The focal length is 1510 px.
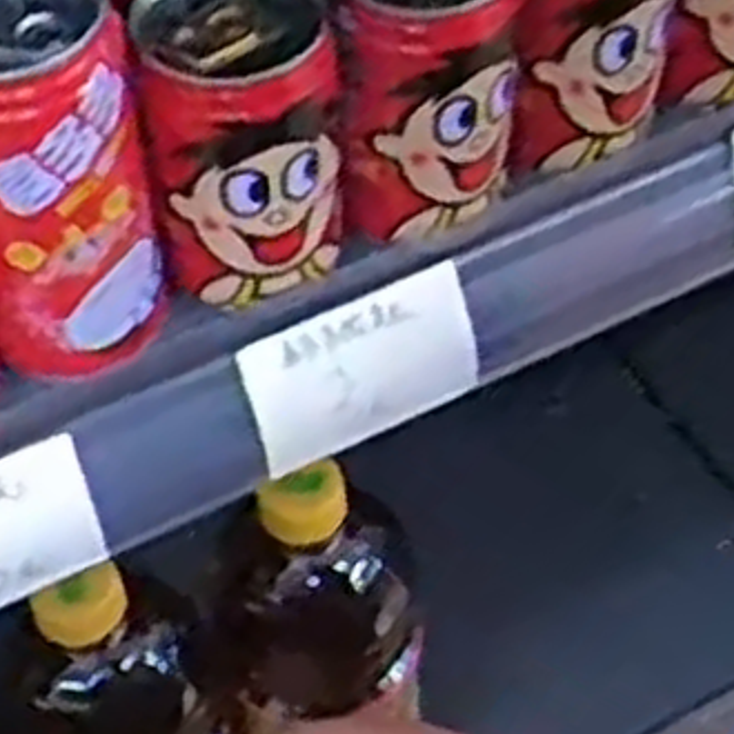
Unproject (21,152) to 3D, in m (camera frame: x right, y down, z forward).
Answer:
(-0.079, -0.049, 0.340)

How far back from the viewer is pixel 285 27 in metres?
0.374

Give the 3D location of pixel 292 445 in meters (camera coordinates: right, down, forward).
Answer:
(-0.022, 0.023, 0.441)

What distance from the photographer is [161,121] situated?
1.225 ft

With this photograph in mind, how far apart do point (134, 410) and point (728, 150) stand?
203mm

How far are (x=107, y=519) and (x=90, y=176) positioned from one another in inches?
4.48

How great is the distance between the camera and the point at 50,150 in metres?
0.341

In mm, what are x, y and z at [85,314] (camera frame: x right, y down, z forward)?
(-73, -14, 388)

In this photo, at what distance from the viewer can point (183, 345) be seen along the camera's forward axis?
1.372 ft

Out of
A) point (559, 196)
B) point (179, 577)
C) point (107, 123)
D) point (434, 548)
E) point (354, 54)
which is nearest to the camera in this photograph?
point (107, 123)

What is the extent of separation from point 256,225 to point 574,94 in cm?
10.4

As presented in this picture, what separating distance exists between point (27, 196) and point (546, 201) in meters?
0.170

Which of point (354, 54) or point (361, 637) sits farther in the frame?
point (361, 637)

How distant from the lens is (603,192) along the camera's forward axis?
46.0 cm

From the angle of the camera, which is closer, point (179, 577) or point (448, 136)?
point (448, 136)

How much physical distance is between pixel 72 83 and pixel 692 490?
55.4cm

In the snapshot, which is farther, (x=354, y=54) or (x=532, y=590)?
(x=532, y=590)

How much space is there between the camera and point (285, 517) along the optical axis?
0.529 m

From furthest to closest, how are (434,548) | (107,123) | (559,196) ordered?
(434,548) > (559,196) > (107,123)

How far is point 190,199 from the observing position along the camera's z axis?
0.391m

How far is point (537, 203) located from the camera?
45.2 cm

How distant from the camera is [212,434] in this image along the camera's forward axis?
0.428 meters

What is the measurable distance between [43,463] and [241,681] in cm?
22.3
